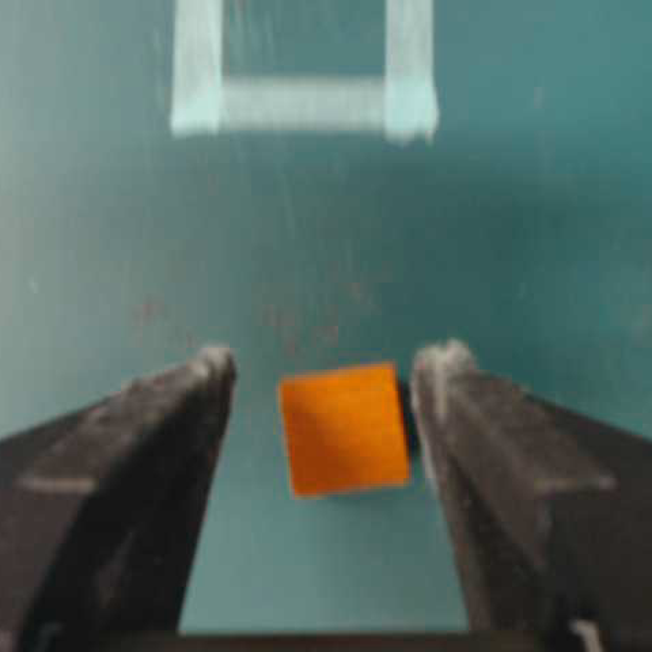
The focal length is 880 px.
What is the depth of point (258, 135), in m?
0.213
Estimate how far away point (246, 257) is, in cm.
20.7
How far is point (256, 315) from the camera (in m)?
0.204
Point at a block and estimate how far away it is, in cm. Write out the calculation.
Pixel: (344, 429)
Edge pixels: (340, 369), (358, 491)
Size in the image = sqrt((358 - 340)**2 + (491 - 369)**2) = 123 px
Actual size ~ 2.6 cm
Depth = focal length * actual size / size in the image = 880 * 2.6 / 123 = 18.6 cm
